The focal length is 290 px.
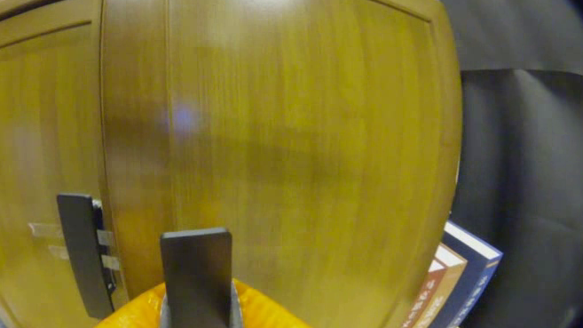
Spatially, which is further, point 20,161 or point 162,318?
point 20,161

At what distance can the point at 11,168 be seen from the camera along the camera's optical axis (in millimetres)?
159

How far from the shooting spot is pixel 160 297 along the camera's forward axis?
0.10 meters

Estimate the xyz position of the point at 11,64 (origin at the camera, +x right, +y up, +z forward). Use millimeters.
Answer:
(-226, 106, 138)

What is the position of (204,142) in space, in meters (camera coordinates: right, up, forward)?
(-0.044, 0.013, 0.141)

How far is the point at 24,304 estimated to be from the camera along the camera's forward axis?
0.647 ft

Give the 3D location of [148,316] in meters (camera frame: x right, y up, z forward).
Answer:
(-0.052, -0.070, 0.087)

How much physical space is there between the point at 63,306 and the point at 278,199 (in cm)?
29.4

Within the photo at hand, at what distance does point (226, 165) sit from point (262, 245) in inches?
2.47

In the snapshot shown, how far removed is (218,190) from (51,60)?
0.18 metres

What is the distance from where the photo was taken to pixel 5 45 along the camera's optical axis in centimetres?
13.2

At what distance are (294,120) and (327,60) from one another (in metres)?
0.04

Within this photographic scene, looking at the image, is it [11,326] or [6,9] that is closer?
[6,9]

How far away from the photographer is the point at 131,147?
0.394 ft

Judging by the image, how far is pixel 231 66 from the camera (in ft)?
0.45

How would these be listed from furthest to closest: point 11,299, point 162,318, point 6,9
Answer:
point 11,299 > point 6,9 > point 162,318

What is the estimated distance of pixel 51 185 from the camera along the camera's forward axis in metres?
0.17

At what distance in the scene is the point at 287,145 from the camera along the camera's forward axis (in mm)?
157

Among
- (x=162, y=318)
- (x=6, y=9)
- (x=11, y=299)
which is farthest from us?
(x=11, y=299)

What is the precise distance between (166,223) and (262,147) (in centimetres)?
6.9

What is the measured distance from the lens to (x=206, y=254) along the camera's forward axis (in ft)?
0.35

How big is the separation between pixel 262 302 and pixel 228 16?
160 millimetres
